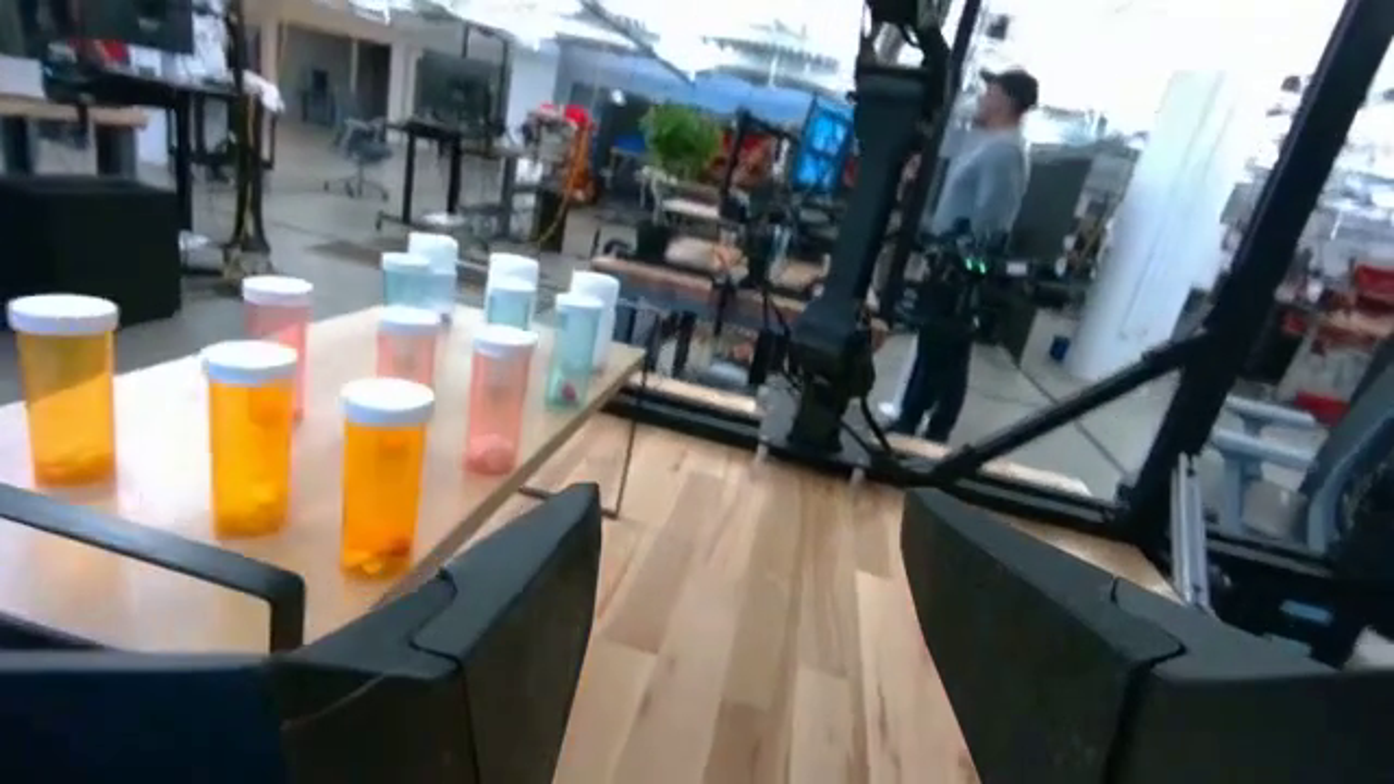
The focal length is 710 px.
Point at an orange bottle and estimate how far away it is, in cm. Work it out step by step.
Pixel: (253, 436)
Edge pixels: (250, 340), (250, 534)
Span in the image = 534 - 340 = 194 px
Physical span ≈ 6.5 cm
Depth = focal length · physical span / span in the image = 710 · 6.5 / 194 = 23.8 cm
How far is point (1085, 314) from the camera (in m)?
4.704
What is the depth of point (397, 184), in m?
5.317
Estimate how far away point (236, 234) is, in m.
4.087
